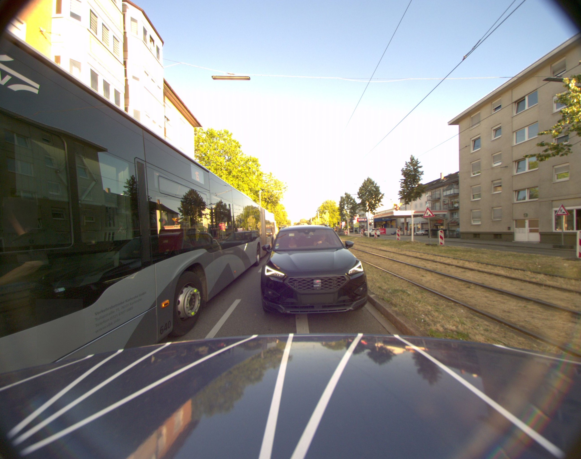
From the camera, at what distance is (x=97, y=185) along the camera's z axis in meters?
1.81

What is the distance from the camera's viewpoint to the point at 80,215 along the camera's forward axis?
5.35ft

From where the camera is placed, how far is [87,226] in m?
1.69

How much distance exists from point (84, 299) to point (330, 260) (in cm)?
320

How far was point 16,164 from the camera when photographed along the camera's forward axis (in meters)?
1.22

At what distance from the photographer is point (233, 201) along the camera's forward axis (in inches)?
227

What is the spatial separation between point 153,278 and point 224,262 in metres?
2.36

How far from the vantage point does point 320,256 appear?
13.4 feet

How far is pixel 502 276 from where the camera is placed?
6623mm

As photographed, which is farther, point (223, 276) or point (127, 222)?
point (223, 276)

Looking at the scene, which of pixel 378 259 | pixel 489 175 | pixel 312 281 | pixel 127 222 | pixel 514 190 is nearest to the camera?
pixel 127 222

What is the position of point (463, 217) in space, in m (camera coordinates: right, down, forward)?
(20.44, -1.75, 24.29)

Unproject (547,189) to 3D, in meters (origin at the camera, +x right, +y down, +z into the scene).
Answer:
(20.46, -3.39, 16.29)

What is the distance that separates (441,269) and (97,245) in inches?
378

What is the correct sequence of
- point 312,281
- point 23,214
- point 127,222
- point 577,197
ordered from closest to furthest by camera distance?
point 23,214
point 127,222
point 312,281
point 577,197

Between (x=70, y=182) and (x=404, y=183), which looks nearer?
(x=70, y=182)

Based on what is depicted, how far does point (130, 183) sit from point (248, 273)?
6339 millimetres

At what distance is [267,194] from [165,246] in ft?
150

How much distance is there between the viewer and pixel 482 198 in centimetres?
2187

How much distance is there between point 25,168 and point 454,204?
190 ft

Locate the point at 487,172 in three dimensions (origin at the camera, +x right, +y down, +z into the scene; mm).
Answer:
(20439, -6138, 21316)

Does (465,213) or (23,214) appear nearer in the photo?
(23,214)

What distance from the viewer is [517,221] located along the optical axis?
19067 mm
